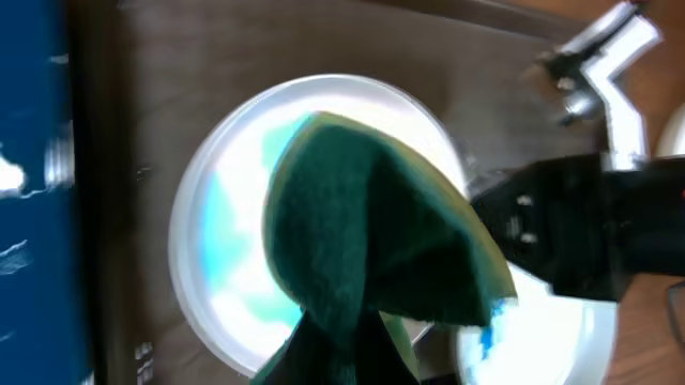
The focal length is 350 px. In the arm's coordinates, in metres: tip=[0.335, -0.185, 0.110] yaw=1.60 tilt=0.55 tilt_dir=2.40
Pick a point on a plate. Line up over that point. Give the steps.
Plate: pixel (231, 224)
Going straight down, the gripper lands at: (261, 235)
Offset right in the picture ≈ -0.017 m
Offset up in the picture ≈ 0.008 m
Picture right, in the arm's axes = (cos(yaw), sin(yaw)) = (cos(1.60), sin(1.60)) = (-0.029, 1.000)
Picture up, in the arm's axes = (-sin(yaw), cos(yaw)) = (-1.000, -0.029)
Move = offset right × picture right + offset up × picture up = -0.017 × (-0.029, 1.000) + 0.008 × (-1.000, -0.029) = (-0.008, -0.017) m
Goal = tip + move = (0.335, -0.185) + (-0.008, -0.017) = (0.327, -0.202) m
Length of the move = √((-0.008)² + (-0.017)²) = 0.019 m
Lined up before moving (within 0.02 m)? 0.019 < 0.02, so yes
